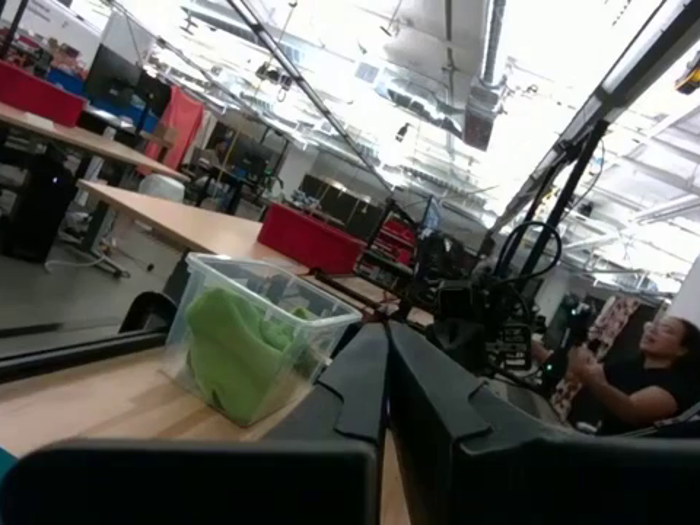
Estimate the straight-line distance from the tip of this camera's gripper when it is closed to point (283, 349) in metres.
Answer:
0.444

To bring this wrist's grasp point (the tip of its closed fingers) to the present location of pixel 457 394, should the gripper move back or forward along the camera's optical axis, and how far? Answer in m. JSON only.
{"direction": "back", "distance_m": 0.038}

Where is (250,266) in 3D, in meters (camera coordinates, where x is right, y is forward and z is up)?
(-0.154, 0.727, -0.006)

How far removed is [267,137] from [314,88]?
0.813 meters

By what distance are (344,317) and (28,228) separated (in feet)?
10.674

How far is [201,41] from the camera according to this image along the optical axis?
5.399m

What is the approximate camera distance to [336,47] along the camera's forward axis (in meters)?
5.558

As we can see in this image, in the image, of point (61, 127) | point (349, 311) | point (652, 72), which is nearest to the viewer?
point (349, 311)

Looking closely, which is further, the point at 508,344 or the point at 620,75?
the point at 620,75

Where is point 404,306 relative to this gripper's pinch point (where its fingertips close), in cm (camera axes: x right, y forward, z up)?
(21.6, 185.0, -16.5)

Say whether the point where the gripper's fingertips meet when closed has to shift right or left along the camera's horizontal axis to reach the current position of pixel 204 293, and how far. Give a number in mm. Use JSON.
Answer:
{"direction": "left", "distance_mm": 183}

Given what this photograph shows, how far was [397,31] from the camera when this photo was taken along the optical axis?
4.952 m

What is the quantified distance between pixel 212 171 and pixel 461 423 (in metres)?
5.643

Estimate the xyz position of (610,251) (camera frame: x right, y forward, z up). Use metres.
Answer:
(2.984, 5.406, 0.124)

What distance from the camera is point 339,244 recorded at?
7.412 feet

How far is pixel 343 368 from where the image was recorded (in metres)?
0.080

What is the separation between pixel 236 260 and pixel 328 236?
1.579m

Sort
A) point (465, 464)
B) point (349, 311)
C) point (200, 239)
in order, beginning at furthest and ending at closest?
point (200, 239) → point (349, 311) → point (465, 464)

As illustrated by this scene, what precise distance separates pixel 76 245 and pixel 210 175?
6.381ft

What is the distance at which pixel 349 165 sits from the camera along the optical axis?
5.731 m

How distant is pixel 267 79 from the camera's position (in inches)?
219.15

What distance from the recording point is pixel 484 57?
4.066 metres

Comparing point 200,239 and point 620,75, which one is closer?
point 200,239

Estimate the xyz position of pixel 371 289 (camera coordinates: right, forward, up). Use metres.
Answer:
(0.104, 2.361, -0.135)

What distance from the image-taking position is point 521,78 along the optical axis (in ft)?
15.239

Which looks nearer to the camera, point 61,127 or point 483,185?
point 61,127

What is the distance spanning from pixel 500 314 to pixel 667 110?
4.245 meters
